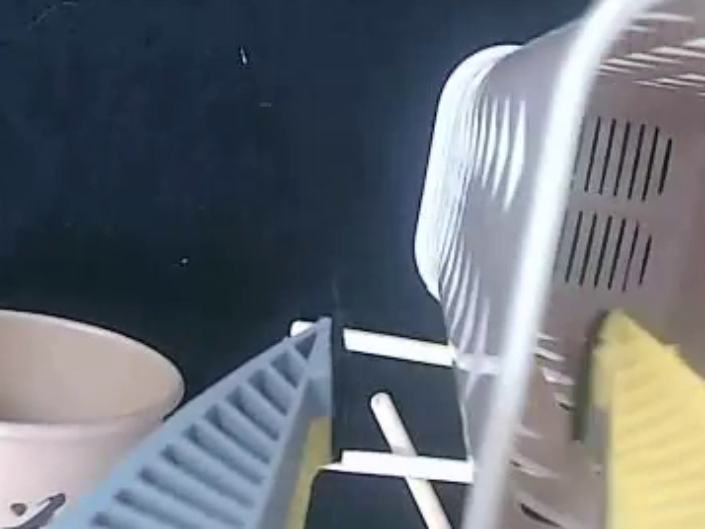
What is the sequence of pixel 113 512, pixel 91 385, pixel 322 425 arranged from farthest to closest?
pixel 91 385 → pixel 322 425 → pixel 113 512

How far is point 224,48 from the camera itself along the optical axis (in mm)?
243

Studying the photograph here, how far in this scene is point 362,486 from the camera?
0.799 ft

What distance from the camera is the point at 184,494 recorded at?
9.7 centimetres

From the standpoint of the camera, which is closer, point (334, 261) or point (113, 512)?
point (113, 512)

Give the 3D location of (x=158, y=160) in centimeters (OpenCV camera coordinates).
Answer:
(-5.1, -2.8, 24.5)

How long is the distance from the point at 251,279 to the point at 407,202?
46 millimetres

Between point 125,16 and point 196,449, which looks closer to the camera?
point 196,449

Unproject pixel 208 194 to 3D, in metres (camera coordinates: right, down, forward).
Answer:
(-0.038, -0.019, 0.245)

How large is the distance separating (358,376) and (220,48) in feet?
0.314

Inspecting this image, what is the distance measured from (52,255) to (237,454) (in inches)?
6.31

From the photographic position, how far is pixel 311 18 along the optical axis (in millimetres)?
242

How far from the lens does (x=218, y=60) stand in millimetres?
244

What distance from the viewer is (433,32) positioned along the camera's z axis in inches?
9.41

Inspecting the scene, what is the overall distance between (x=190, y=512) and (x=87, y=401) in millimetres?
127

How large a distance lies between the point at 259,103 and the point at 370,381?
0.080 meters

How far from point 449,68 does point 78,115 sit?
0.328 ft

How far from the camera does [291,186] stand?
0.797ft

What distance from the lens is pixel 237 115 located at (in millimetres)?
244

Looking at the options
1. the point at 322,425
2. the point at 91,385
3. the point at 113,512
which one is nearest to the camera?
the point at 113,512

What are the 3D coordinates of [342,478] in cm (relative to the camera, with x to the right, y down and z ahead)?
(-0.2, 5.7, 24.4)

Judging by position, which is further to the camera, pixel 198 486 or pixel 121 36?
pixel 121 36

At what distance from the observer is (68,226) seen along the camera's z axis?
0.247 meters
